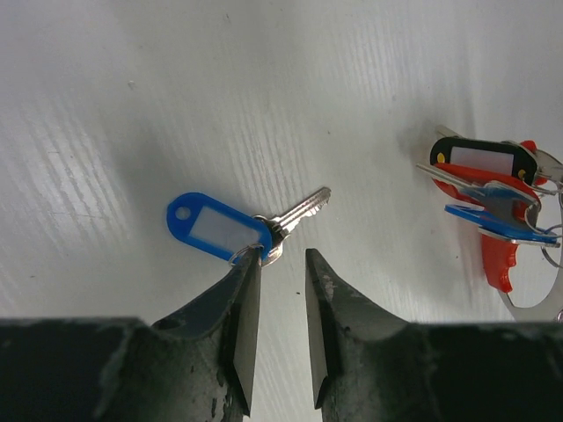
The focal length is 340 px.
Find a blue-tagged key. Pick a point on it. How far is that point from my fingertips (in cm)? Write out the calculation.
Where the fingertips would meet: pixel (281, 254), depth ≈ 14.9 cm
Blue-tagged key: pixel (204, 223), depth ≈ 14.7 cm
Forward = object depth - fingertip depth = 14.7 - 14.9 = -0.2 cm
Right of the fingertips ≈ -3.3 cm
Down from the fingertips ≈ -1.3 cm
Distance = sqrt(forward^2 + right^2 + down^2) = sqrt((-0.2)^2 + (-3.3)^2 + (-1.3)^2) = 3.6 cm
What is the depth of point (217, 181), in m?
0.145
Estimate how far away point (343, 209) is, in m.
0.172
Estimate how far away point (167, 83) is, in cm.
12.7
